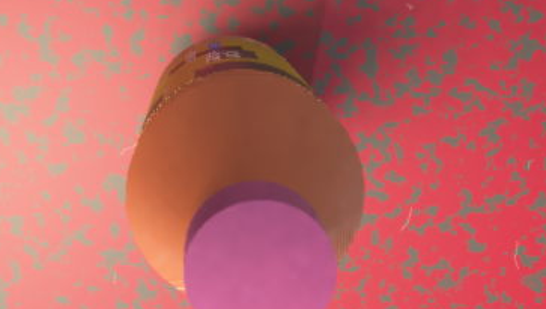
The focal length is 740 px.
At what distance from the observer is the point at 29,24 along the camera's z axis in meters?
0.28

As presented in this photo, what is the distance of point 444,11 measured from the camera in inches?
11.68

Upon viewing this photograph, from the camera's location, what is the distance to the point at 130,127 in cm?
29.6

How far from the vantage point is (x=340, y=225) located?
179mm

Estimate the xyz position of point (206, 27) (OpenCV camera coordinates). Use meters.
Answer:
(-0.026, -0.050, 0.289)

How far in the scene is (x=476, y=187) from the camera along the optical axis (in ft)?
1.04

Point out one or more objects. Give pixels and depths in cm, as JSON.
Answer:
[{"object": "bottle", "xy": [251, 223], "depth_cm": 14.3}]

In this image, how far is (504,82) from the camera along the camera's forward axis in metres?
0.31

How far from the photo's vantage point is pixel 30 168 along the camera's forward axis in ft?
0.97

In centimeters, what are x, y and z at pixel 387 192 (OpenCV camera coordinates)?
(4.7, 1.5, 31.3)

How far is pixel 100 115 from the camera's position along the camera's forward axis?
0.29 metres

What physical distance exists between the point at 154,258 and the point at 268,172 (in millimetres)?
45
